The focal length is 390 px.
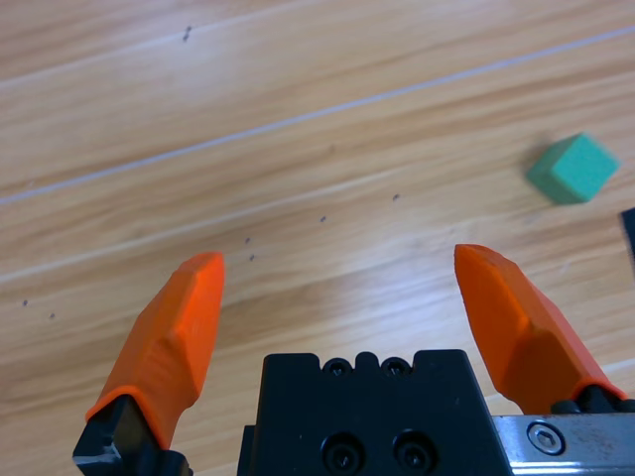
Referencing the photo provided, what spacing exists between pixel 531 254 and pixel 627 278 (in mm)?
89

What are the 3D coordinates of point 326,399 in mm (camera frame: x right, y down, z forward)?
(2, 29, 72)

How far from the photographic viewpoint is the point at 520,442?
0.223 ft

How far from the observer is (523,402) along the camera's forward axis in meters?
0.10

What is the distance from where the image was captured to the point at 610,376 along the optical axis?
1.139ft

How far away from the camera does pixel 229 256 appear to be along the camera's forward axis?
34.9 cm

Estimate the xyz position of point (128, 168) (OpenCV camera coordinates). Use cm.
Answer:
(-16.9, -6.6, 35.0)

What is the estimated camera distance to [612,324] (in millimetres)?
346

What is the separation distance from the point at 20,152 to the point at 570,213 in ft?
1.63

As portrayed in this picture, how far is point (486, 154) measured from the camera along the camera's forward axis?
1.130 feet

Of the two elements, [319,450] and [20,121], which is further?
[20,121]

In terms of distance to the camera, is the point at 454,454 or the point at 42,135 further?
the point at 42,135

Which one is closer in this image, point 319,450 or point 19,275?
point 319,450

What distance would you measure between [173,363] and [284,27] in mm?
333

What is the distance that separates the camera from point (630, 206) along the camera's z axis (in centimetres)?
34.3

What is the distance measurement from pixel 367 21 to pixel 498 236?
22.4cm

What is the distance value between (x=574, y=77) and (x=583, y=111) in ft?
0.10

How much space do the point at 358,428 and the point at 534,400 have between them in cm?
5.8

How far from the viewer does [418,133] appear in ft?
1.13

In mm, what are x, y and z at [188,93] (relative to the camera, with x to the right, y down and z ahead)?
(-115, -132, 348)

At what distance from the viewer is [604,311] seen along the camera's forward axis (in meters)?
0.35
